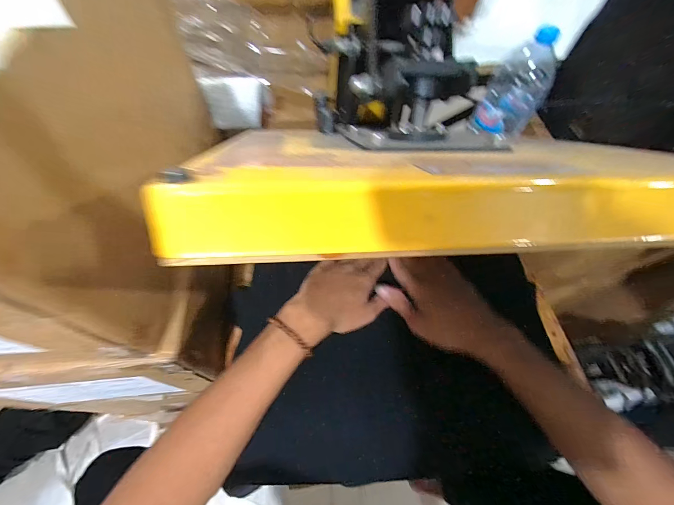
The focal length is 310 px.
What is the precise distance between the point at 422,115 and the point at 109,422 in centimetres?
122.3

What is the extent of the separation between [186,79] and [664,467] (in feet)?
2.295

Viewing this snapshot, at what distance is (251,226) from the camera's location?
15.6 centimetres

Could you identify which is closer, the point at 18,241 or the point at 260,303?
the point at 18,241

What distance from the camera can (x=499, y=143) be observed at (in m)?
0.279

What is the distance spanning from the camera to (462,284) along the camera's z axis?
40.8 centimetres

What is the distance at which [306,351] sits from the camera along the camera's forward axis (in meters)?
0.316

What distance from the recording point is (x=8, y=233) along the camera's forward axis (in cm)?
19.2

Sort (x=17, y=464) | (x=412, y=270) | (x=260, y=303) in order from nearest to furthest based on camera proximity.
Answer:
1. (x=412, y=270)
2. (x=260, y=303)
3. (x=17, y=464)

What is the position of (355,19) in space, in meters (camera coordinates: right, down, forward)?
(0.027, -0.336, 0.452)

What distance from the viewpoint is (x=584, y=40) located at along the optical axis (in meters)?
0.574

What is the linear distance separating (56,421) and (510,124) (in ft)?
4.459

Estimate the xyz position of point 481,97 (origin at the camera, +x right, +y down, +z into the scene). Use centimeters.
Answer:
(25.5, -27.2, 55.0)

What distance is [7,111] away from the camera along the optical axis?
0.627 ft

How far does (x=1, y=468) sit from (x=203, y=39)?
1.213 metres

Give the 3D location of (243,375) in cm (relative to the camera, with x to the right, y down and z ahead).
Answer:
(-8.6, 11.4, 28.8)

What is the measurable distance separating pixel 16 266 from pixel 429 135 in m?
0.346

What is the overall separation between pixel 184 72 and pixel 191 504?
52.1cm

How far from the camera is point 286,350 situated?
0.309 meters

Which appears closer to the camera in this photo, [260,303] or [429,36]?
[429,36]

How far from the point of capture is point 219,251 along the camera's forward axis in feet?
0.505

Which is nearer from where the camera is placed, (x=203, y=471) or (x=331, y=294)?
(x=203, y=471)

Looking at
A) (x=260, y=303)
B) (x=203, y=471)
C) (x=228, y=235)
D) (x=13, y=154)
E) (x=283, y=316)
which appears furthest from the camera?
(x=260, y=303)
